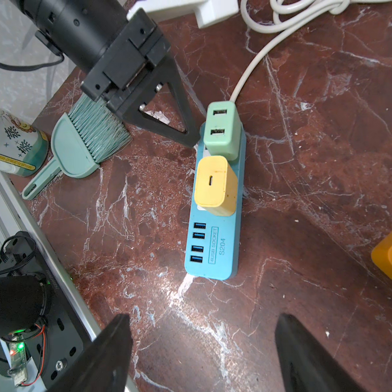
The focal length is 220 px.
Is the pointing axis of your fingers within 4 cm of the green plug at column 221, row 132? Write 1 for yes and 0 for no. 0
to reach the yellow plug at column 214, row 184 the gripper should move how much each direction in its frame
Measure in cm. Should be 0.8 cm to the right, 1.4 cm up and 10.8 cm forward.
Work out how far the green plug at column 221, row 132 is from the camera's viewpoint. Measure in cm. Roughly 19.3 cm.
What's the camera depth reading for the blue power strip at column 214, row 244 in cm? Maybe 21.8 cm.
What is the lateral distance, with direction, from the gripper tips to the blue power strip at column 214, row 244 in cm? About 0.9 cm to the right, I think.
